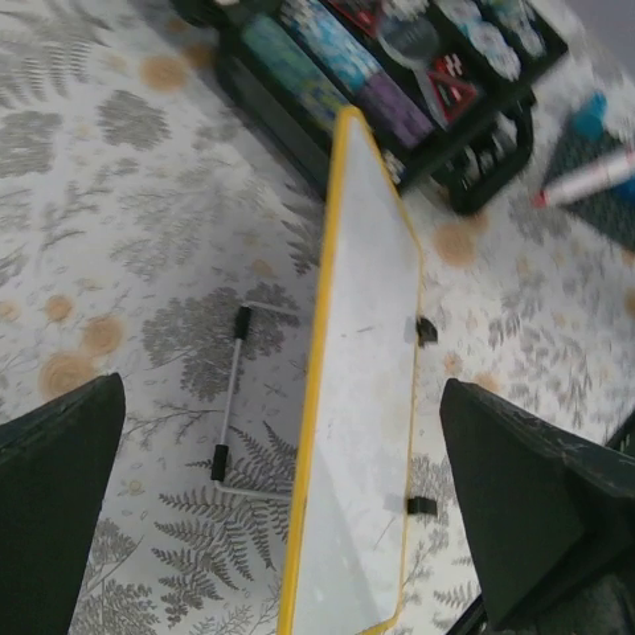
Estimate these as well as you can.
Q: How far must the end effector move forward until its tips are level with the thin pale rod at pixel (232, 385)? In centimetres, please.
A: 17.0
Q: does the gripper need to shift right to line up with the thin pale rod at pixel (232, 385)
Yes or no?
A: No
